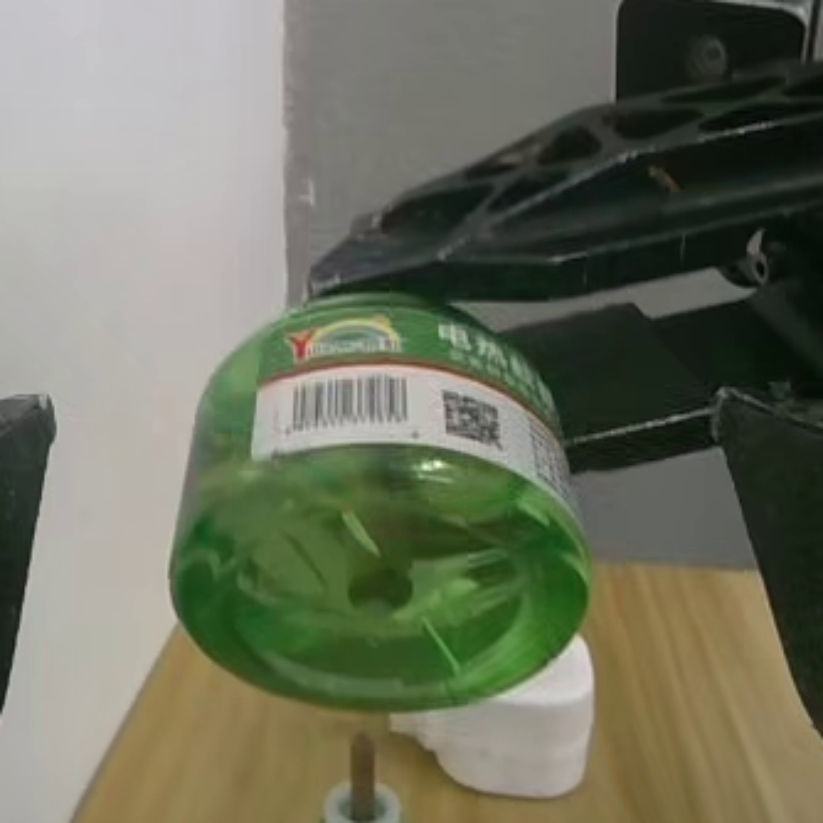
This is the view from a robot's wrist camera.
Could you tell me the width of the bottle located at column 378, row 540? [meters]
0.041 m.
